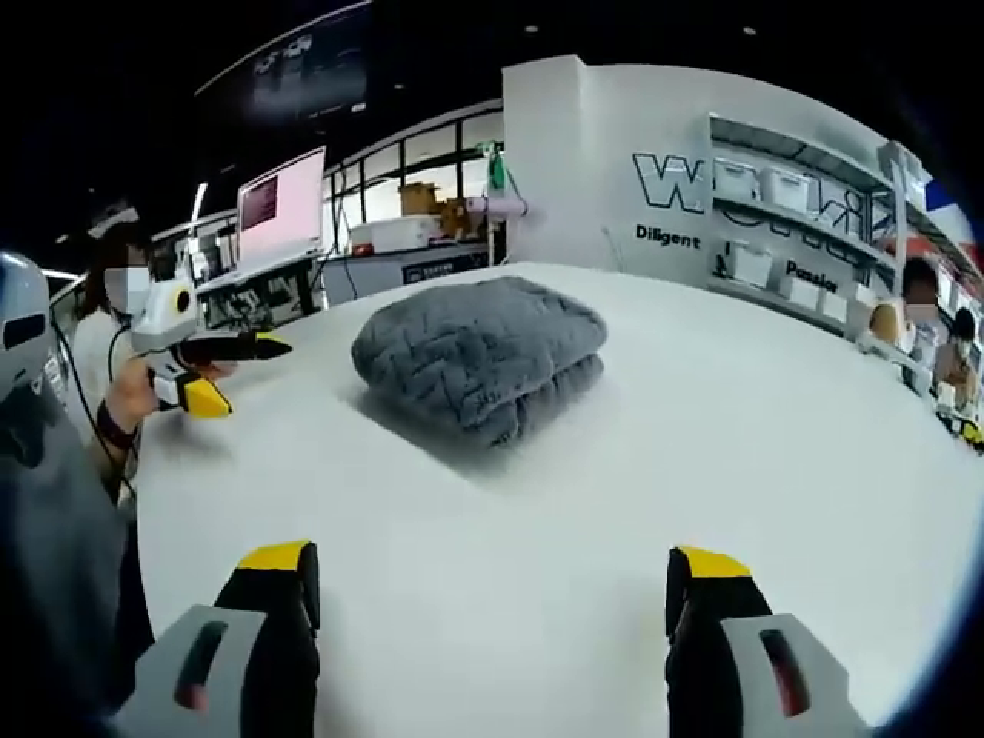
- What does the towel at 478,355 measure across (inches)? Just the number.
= 6.6
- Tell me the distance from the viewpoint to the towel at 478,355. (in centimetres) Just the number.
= 19.3
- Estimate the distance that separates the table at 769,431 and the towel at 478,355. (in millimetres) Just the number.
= 253
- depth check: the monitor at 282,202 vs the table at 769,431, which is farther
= monitor
